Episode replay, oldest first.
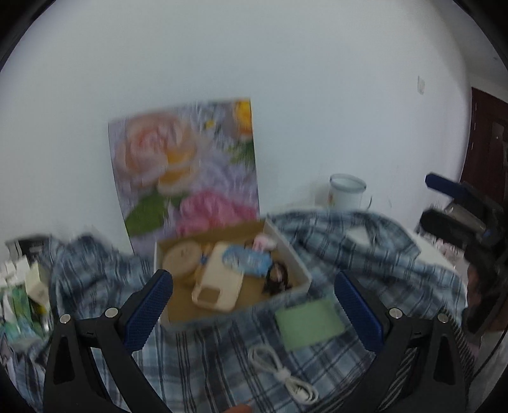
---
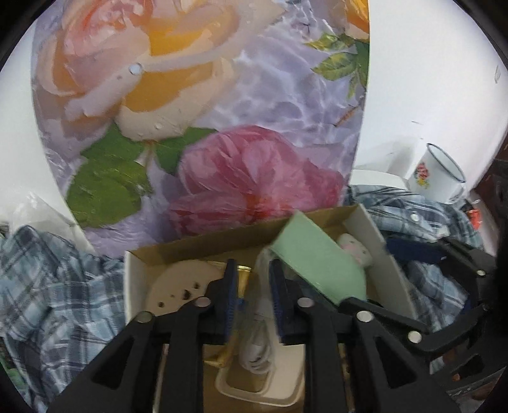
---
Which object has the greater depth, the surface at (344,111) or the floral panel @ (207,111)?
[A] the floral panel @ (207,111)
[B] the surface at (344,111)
B
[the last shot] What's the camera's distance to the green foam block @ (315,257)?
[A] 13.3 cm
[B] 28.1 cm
A
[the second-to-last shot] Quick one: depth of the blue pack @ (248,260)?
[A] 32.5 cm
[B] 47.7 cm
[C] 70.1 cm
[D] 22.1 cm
A
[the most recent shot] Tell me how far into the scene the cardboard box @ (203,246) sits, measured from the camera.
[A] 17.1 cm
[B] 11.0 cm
A
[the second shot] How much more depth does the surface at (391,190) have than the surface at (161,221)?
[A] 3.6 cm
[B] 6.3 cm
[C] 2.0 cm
B
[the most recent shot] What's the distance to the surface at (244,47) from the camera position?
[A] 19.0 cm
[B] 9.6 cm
B
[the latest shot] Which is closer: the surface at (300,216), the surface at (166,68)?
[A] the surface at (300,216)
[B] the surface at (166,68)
B
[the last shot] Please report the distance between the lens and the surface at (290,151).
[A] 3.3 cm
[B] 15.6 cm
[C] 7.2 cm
B
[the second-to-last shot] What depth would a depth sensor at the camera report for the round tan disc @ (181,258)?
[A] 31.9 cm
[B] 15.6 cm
A
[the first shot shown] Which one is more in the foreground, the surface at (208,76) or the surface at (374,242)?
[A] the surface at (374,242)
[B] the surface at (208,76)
B
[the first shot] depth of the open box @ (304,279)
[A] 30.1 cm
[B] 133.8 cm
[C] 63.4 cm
A
